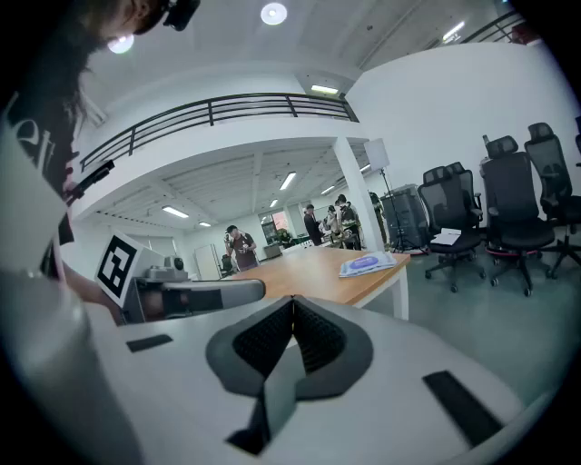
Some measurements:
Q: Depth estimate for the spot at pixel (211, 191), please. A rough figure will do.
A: 3.5 m
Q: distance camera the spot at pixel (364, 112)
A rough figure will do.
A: 2.3 m
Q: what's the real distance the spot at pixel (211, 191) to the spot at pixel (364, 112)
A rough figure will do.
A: 4.3 m
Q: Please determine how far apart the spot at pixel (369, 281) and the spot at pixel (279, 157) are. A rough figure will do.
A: 3.2 m
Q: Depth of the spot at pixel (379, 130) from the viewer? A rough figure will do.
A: 2.2 m
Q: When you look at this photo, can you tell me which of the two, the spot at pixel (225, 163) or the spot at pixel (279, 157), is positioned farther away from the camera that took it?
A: The spot at pixel (279, 157)
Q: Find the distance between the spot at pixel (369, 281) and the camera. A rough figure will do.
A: 0.4 m
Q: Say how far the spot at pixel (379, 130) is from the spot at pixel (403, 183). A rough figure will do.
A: 1.2 m
